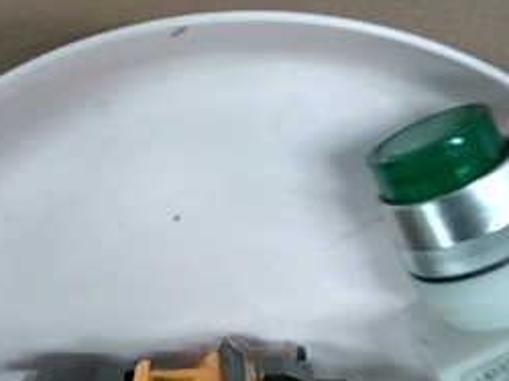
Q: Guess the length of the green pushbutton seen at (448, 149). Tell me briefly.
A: close to 2.2 centimeters
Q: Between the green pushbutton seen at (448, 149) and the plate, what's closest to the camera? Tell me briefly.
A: The green pushbutton is closer.
